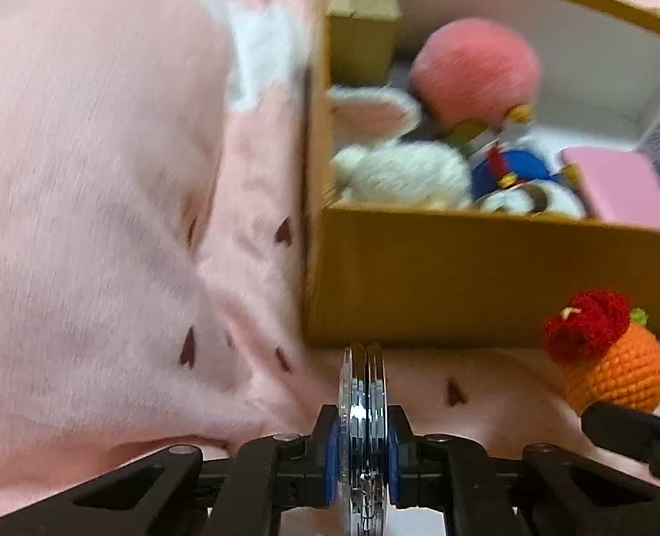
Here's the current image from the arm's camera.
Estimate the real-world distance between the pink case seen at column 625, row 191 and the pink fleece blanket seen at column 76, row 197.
27.4 cm.
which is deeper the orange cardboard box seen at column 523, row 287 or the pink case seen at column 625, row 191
The pink case.
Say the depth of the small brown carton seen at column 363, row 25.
23.2 cm.
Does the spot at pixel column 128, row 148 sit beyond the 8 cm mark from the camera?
Yes.
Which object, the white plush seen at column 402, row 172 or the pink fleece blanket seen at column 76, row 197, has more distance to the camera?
The white plush.
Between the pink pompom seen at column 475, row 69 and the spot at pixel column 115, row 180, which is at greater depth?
The pink pompom seen at column 475, row 69.
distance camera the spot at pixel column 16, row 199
11.9 cm.
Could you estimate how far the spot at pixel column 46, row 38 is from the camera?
15.0 cm.
